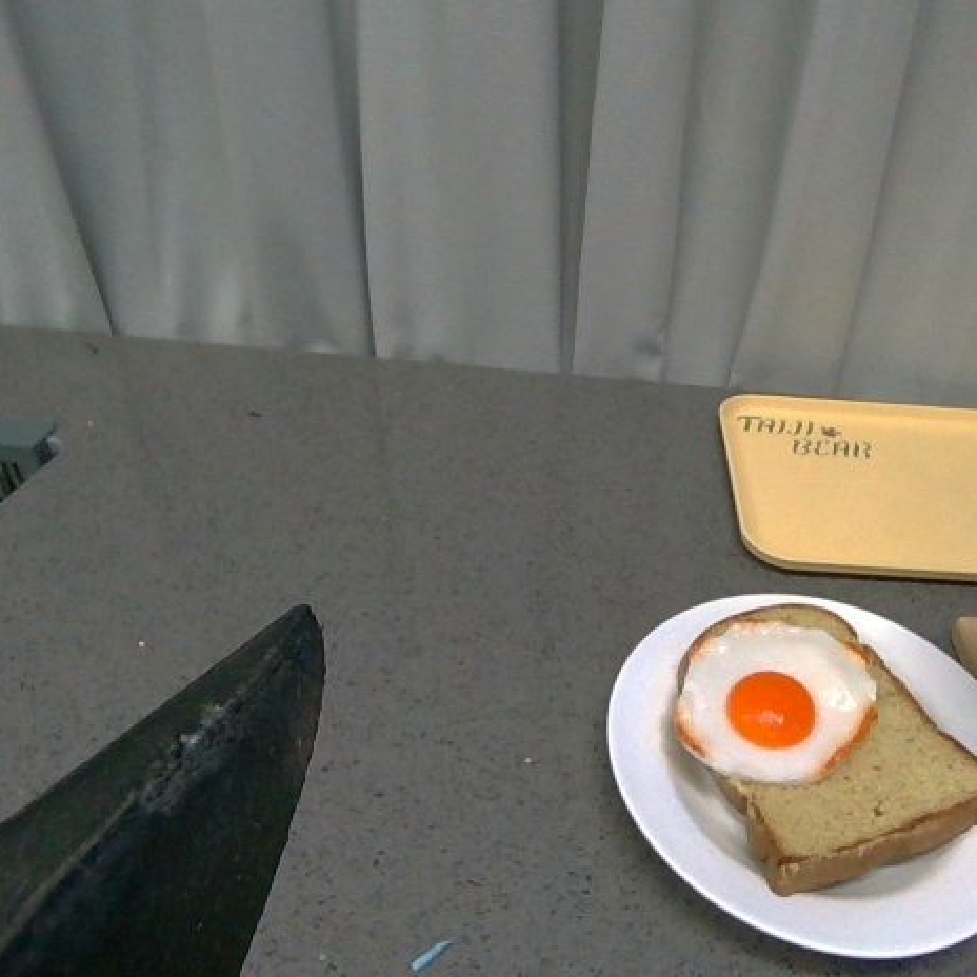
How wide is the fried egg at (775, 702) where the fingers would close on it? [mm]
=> About 86 mm, judging by the image.
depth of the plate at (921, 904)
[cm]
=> It's 33.7 cm away.
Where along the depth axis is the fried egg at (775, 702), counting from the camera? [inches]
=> About 14.9 in from the camera.
